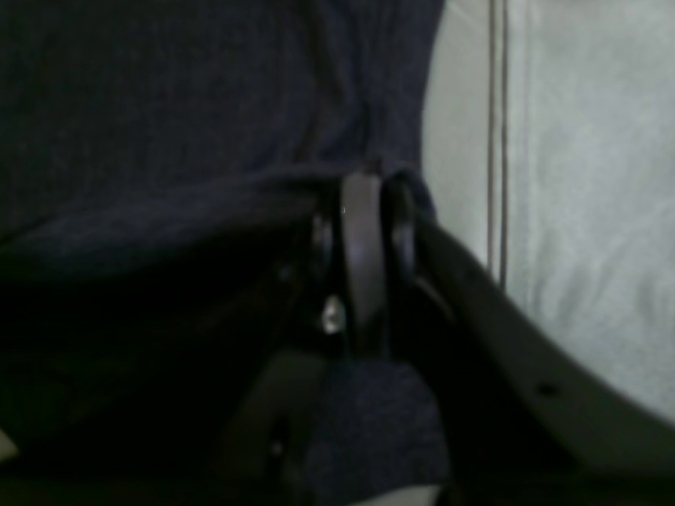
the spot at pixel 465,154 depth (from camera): 7 inches
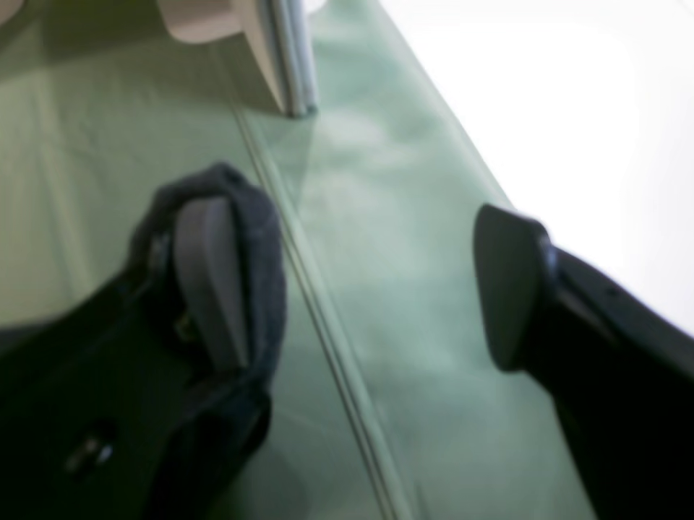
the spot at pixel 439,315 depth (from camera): 10 inches
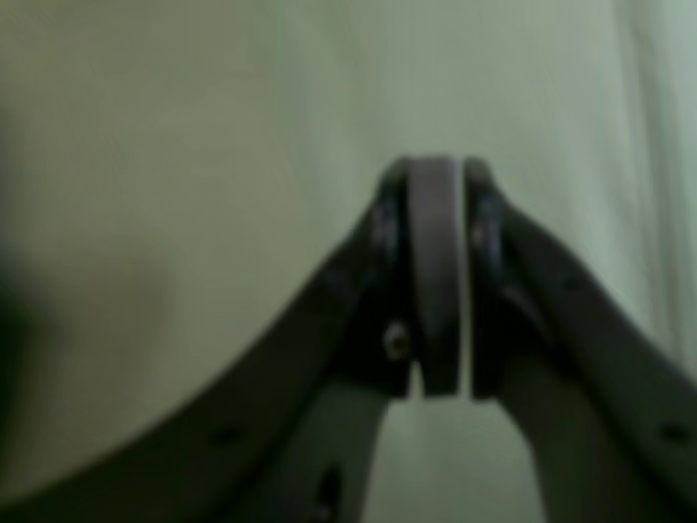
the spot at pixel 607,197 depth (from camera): 9 inches
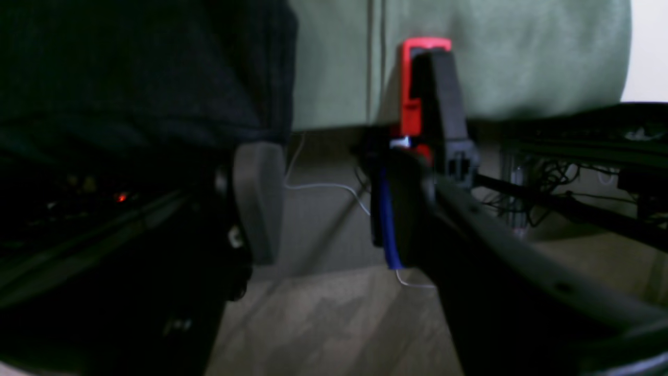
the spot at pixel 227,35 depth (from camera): 6 inches
